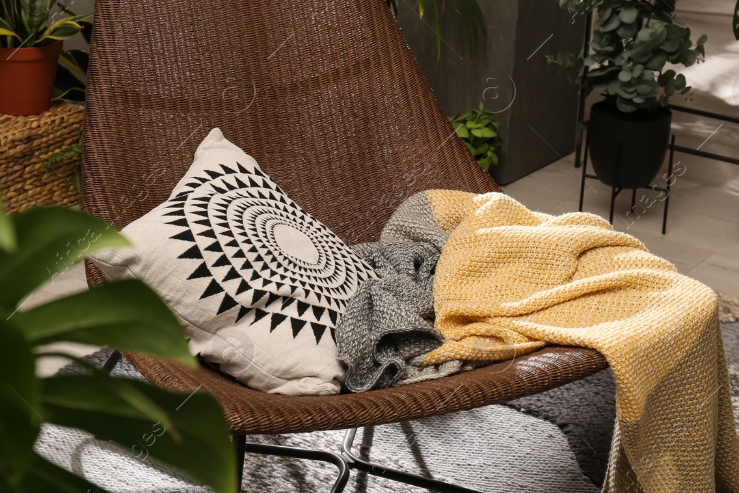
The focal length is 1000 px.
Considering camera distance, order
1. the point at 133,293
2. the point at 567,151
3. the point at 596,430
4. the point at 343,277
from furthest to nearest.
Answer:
the point at 567,151 → the point at 596,430 → the point at 343,277 → the point at 133,293

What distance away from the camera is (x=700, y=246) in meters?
2.78

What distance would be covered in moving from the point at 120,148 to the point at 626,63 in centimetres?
154

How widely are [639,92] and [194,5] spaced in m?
1.37

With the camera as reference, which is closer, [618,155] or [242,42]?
[242,42]

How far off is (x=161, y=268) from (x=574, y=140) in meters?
2.25

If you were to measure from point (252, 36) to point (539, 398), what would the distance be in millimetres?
950

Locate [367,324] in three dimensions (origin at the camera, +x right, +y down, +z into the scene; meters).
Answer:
(0.00, 0.12, 1.54)

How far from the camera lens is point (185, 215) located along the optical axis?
1.52 meters

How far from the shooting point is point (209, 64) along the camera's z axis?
179 centimetres

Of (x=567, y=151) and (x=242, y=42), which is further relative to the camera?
(x=567, y=151)

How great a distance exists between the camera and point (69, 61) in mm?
2772

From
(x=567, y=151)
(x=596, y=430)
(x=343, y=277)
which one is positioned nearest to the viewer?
(x=343, y=277)

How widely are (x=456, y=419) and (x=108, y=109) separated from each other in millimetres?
919

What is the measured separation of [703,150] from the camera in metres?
3.42

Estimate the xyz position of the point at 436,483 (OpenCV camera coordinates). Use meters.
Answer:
(0.11, 0.37, 1.59)

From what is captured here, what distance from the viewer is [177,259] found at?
4.77ft

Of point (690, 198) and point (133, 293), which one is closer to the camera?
point (133, 293)

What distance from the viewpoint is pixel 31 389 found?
0.35 m

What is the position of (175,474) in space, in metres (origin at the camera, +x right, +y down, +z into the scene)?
(-0.33, 0.39, 1.72)

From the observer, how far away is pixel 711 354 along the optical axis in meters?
1.52

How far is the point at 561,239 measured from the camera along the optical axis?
5.53 ft

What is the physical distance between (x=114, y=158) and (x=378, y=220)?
1.71ft
